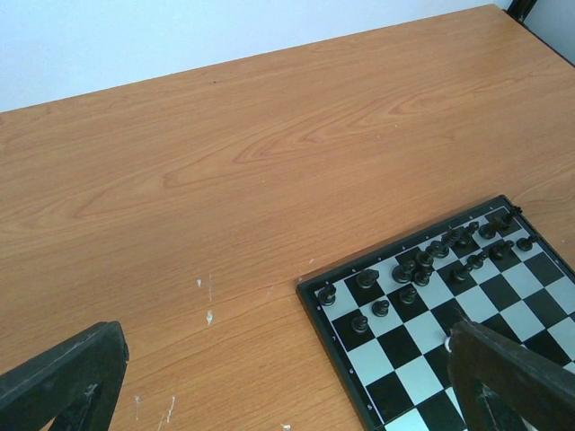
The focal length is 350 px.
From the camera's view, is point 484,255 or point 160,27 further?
point 160,27

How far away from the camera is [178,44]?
0.499 metres

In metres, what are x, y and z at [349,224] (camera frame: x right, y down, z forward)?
(0.077, 0.009, 0.411)

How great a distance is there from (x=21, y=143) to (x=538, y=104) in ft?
2.435

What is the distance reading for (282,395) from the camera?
0.317 m

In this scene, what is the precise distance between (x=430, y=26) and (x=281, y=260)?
0.533 meters

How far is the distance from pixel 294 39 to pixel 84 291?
0.477m

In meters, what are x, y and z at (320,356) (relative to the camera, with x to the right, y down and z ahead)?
(0.034, 0.134, 0.335)

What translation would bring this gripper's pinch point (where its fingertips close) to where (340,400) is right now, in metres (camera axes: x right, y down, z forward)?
(0.050, 0.131, 0.221)

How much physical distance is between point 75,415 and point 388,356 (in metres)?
0.294

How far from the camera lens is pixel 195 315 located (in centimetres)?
35.0

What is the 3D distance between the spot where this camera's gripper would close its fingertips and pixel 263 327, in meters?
0.263

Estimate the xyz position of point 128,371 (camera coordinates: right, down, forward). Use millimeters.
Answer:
(-144, 142, 321)

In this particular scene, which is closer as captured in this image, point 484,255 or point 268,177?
point 484,255

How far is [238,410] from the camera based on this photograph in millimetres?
309

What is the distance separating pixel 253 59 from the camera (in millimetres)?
558

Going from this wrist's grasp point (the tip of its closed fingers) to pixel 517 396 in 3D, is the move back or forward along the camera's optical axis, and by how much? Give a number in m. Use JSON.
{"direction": "back", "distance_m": 0.028}

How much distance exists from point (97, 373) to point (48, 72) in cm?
51.9

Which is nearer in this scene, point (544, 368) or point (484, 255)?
point (544, 368)

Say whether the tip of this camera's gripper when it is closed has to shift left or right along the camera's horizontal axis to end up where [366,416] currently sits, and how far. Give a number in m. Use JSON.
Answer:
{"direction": "right", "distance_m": 0.069}

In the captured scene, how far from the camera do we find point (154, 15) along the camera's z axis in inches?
17.92

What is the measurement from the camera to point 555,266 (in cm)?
37.6

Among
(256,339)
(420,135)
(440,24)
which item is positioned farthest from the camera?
(440,24)

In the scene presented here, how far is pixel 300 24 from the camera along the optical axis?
55.1 centimetres

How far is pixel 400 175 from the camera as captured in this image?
45.1 centimetres

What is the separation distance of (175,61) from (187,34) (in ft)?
0.147

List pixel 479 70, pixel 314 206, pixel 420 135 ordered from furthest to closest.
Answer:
pixel 479 70, pixel 420 135, pixel 314 206
